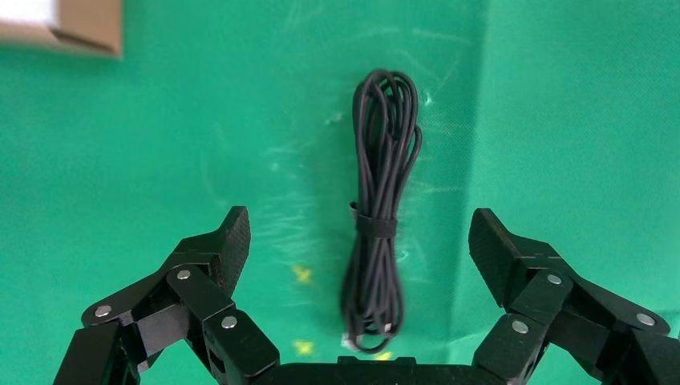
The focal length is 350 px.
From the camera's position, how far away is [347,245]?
24.8cm
